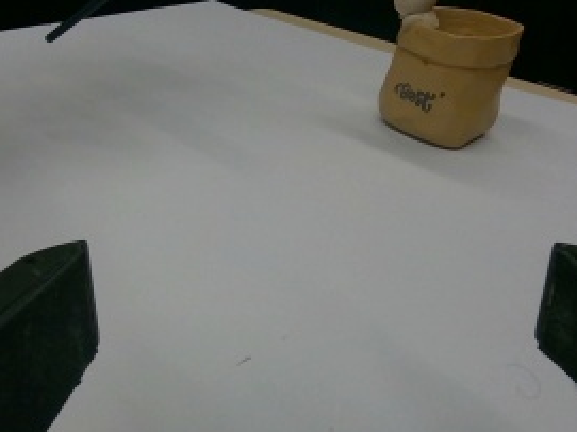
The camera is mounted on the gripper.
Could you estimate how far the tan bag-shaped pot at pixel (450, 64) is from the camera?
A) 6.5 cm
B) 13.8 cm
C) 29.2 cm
C)
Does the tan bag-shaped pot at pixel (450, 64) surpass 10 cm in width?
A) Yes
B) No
B)
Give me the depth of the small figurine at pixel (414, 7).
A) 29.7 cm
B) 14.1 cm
A)
